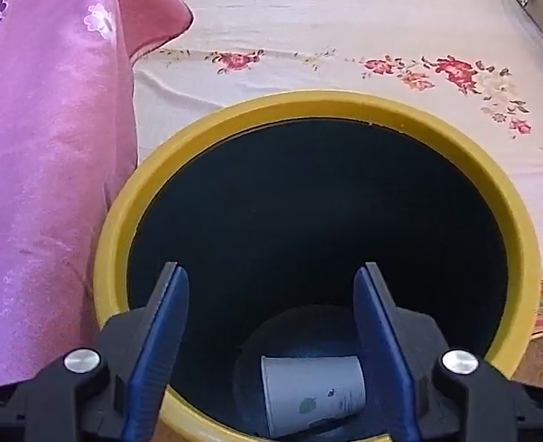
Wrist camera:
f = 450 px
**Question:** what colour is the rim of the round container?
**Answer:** yellow

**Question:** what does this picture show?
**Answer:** a gripper is held over a round, dark-lined bin with a pale cylinder-like object lying at the bottom.

**Question:** I'm wondering how far the bin @ (x=525, y=227) is from pixel (x=122, y=413). Tell me briefly.
**Answer:** approx 21.6 cm

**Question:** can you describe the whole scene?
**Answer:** two dark gripper fingers reach over an open round container that has a whitish, roll-shaped object inside. shiny fabric hangs on the left, and behind the container there's a light cloth with a flower print.

**Question:** Pixel (x=10, y=311) — depth? Tell me briefly.
**Answer:** Roughly 16.1 cm from the viewpoint.

**Question:** Quick one: depth of the bin @ (x=525, y=227)? Tell me briefly.
**Answer:** I'd say 21.4 cm.

